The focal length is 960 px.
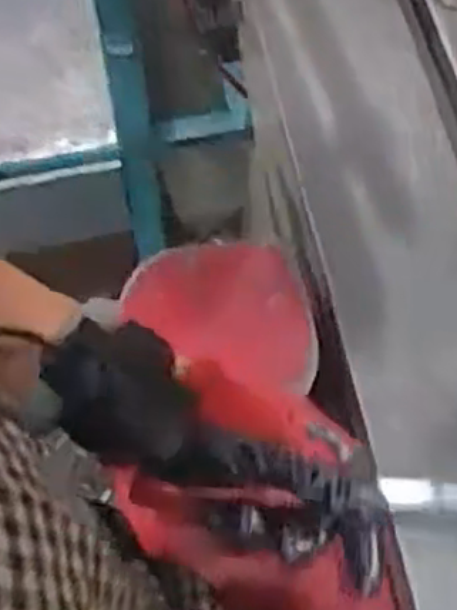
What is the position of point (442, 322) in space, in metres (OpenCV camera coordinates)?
(0.138, 0.011, 0.616)

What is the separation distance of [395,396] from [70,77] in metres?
0.64

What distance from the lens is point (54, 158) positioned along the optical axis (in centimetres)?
105.0

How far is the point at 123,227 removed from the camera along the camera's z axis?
3.509 feet

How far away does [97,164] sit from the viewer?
1044 millimetres

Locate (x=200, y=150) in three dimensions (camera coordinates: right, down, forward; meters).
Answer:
(-0.033, -0.177, 1.088)

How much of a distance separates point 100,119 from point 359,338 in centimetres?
53.4

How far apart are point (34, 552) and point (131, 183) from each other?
2.631 ft

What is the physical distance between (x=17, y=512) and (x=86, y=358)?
0.17m

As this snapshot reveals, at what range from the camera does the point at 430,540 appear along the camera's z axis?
55.7 cm

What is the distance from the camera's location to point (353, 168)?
0.66 metres

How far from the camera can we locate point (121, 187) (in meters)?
1.05

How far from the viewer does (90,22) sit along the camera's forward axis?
1109 millimetres

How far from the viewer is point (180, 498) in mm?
617

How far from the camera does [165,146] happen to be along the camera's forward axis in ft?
3.53

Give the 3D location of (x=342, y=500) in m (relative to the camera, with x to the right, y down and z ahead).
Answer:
(0.055, 0.092, 0.473)
